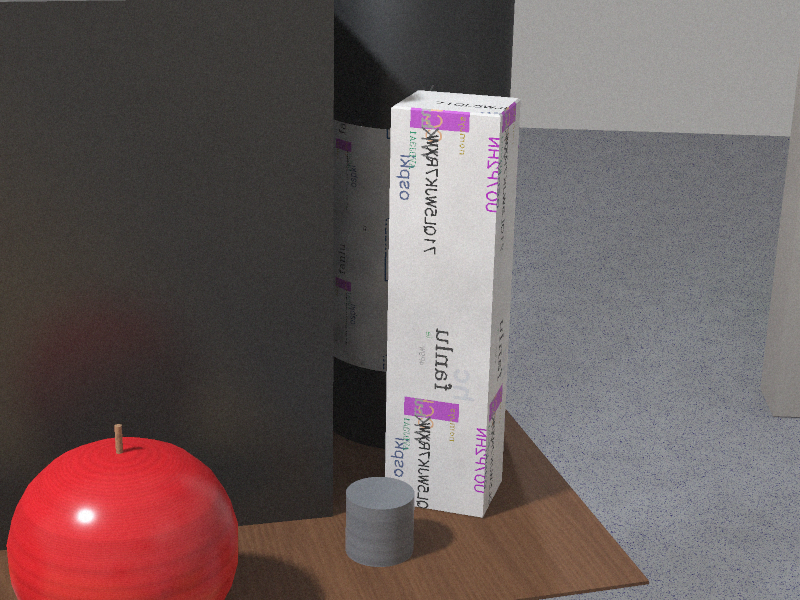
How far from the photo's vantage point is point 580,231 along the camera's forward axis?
12.802 feet

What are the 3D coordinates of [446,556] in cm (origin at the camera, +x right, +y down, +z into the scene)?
(1.9, 10.5, 55.3)

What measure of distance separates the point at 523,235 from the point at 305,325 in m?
3.335

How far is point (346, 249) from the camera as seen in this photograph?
0.621m

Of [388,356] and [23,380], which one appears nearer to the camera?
[23,380]

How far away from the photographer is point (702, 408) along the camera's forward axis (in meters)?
2.752

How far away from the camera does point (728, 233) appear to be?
391.1cm

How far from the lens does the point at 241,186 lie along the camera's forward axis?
0.523 m

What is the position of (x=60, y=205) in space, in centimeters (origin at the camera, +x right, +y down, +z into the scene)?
(-12.8, -3.6, 50.9)

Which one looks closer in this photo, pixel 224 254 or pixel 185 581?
pixel 185 581

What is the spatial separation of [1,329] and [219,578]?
0.135m

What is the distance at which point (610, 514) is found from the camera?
232.8 centimetres

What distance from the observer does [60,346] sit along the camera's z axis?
527mm

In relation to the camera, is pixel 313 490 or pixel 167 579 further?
pixel 313 490

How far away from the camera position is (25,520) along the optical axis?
1.504ft

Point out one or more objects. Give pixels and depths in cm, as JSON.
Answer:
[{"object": "box", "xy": [450, 295], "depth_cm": 55.3}]

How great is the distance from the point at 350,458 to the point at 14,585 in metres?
0.204

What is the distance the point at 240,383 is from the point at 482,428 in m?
0.103
